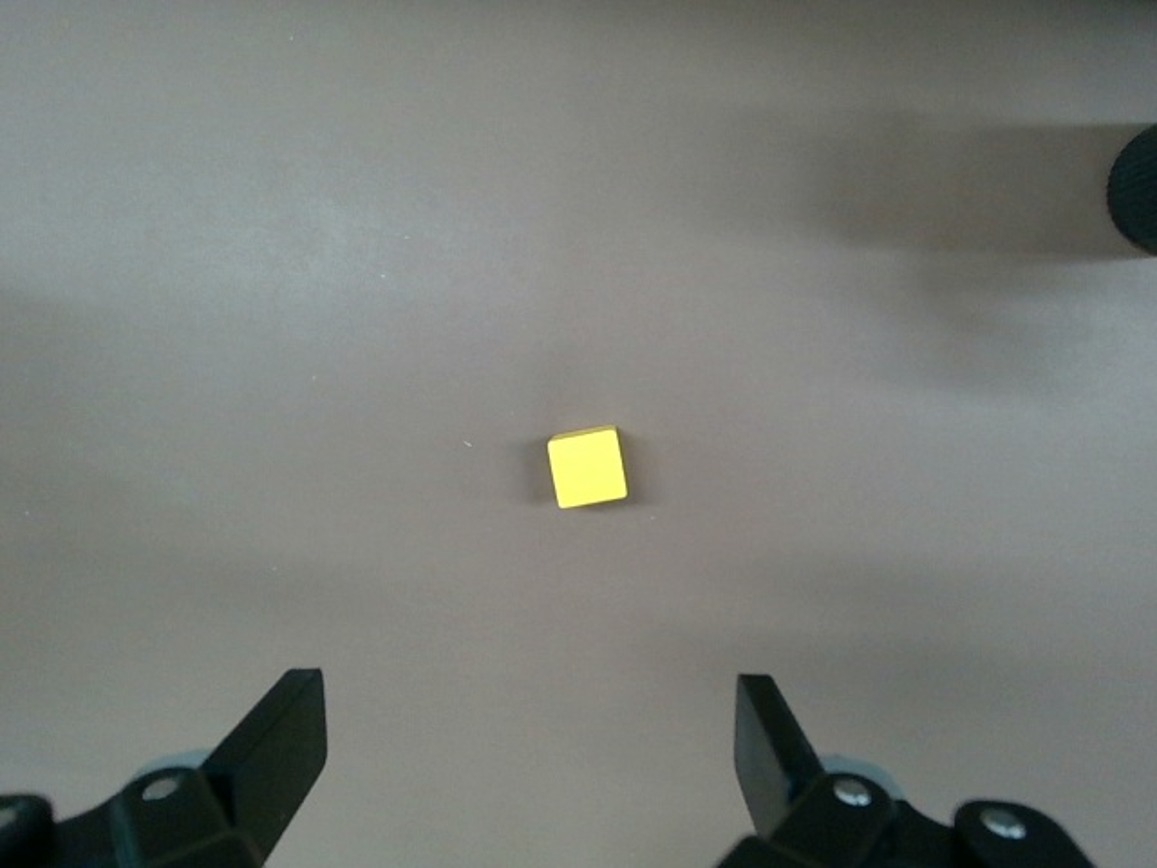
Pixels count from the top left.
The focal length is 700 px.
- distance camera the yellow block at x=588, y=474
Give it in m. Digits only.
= 0.497
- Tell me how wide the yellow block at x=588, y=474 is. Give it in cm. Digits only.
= 5.0
